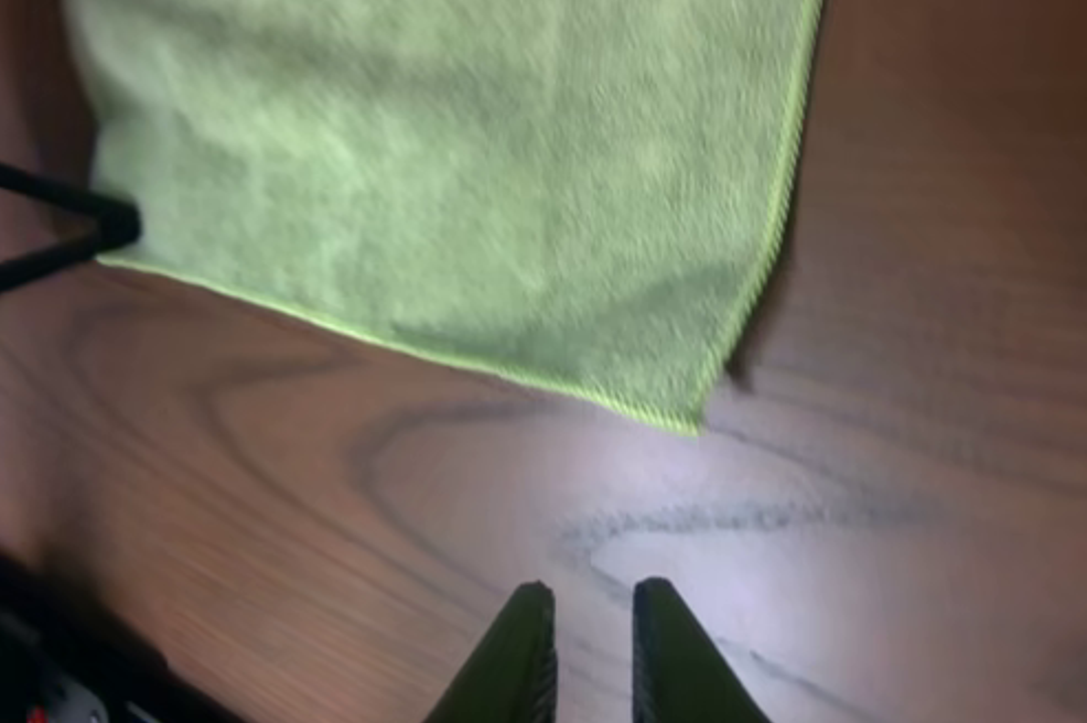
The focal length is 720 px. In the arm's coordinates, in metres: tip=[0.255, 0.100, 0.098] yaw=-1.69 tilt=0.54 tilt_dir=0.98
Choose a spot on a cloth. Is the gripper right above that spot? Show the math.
Cloth: at (461, 164)
Where the gripper would land: (782, 434)
Offset right in the picture ≈ -0.103 m
Offset up in the picture ≈ 0.073 m
Picture right, in the arm's axes = (cos(yaw), sin(yaw)) = (cos(-1.69), sin(-1.69)) = (-0.119, -0.993)
Picture up, in the arm's axes = (-sin(yaw), cos(yaw)) = (0.993, -0.119)
Move = offset right · picture right + offset up · picture up = -0.103 · (-0.119, -0.993) + 0.073 · (0.993, -0.119) = (0.085, 0.094) m
Target = tip + move = (0.255, 0.100) + (0.085, 0.094) = (0.340, 0.194) m
Distance to move = √(0.085² + 0.094²) = 0.127 m
Lined up (within 0.02 m)? 0.127 ≥ 0.02, so no
